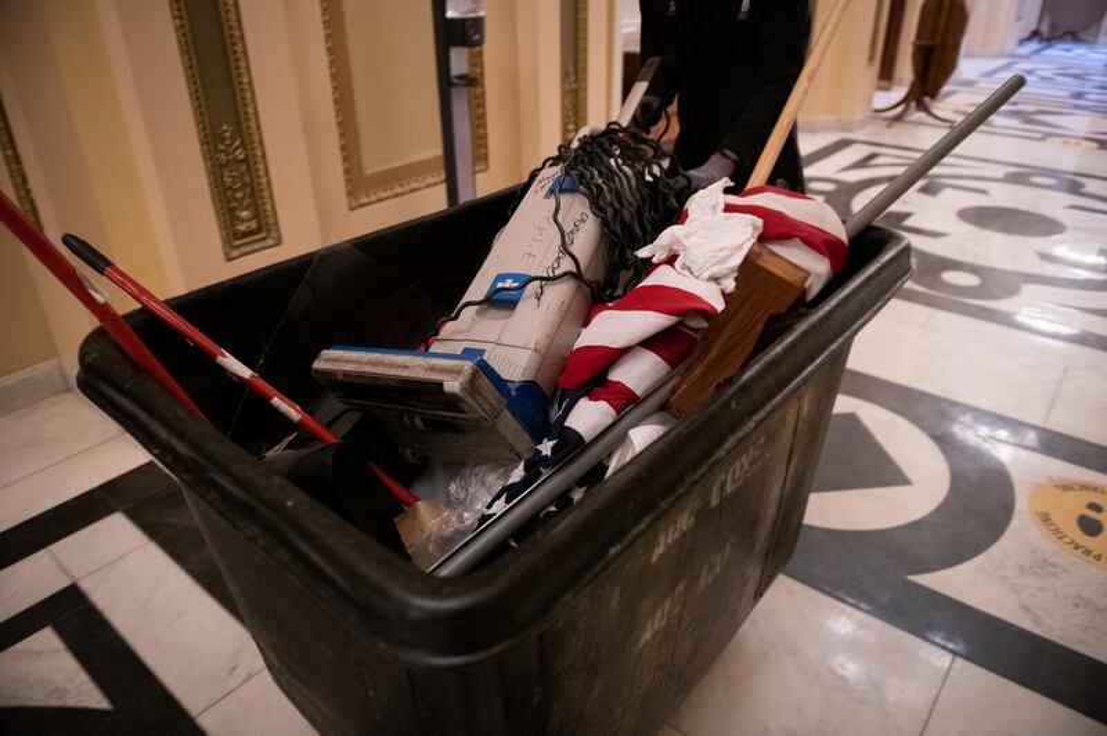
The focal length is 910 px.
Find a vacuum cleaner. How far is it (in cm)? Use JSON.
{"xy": [490, 334], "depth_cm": 164.2}
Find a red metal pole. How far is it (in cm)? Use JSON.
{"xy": [219, 353], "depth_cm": 144.7}
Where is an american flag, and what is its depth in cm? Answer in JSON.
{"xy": [663, 334], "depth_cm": 150.0}
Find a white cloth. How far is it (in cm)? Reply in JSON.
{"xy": [707, 238], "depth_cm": 149.0}
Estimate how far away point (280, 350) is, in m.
1.717
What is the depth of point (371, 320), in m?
1.856
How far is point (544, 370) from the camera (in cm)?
158.9
